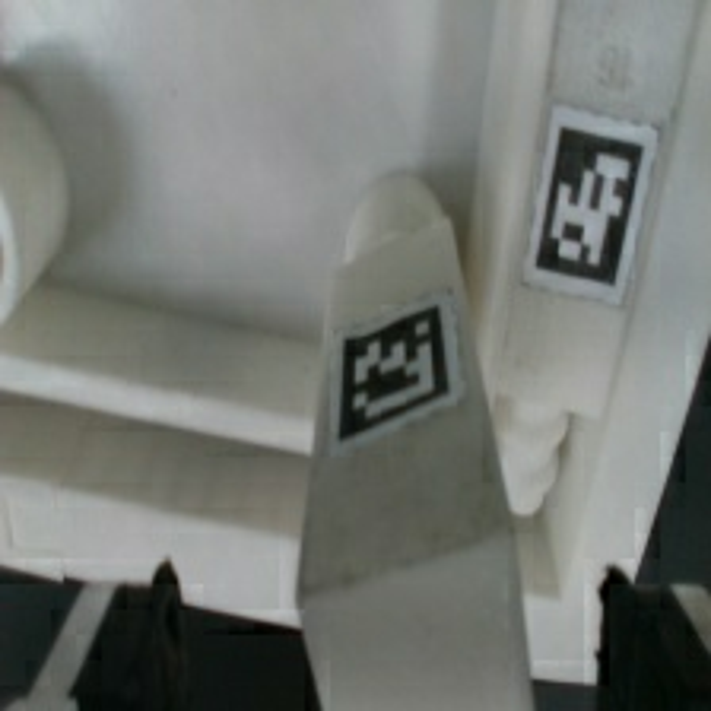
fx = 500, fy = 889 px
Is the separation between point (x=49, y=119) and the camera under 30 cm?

yes

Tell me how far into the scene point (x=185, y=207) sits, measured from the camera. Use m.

roughly 0.148 m

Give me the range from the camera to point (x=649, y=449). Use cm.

roughly 13.7 cm

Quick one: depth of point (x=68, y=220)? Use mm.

roughly 149 mm

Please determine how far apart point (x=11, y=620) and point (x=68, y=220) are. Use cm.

roughly 11.2 cm

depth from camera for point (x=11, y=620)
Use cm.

roughly 20.1 cm

